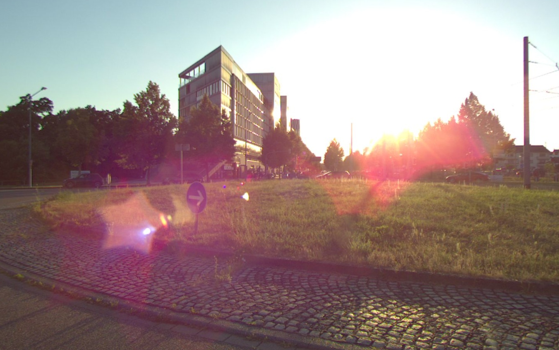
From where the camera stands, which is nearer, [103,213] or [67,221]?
[67,221]

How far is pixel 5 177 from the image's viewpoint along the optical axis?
5581cm

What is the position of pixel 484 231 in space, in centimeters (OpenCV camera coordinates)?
(368, 99, 748)

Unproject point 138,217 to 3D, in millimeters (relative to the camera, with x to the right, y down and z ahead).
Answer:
(-3438, 998, 10116)

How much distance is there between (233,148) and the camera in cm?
6200

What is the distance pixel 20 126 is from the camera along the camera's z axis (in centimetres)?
6742

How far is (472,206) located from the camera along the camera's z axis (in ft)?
37.0

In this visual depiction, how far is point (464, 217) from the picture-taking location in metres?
9.13

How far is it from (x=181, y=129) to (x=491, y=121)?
49.9m

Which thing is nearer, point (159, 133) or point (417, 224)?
point (417, 224)

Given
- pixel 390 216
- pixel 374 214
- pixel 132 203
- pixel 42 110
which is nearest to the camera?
pixel 390 216

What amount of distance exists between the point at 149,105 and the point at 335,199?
44622mm

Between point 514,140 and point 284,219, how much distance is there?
72460 millimetres

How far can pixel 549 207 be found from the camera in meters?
10.7

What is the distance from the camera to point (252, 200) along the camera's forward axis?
14890 mm

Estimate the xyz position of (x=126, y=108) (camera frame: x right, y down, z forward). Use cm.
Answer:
(-2001, -851, 5372)

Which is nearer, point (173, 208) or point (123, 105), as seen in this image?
point (173, 208)

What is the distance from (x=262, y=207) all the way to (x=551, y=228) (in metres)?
6.95

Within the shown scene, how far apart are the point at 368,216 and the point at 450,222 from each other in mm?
1654

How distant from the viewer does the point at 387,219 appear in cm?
838

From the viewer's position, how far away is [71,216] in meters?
10.8

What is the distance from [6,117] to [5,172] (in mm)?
16619

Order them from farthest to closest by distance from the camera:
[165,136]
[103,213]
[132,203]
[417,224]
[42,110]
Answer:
[42,110] → [165,136] → [132,203] → [103,213] → [417,224]
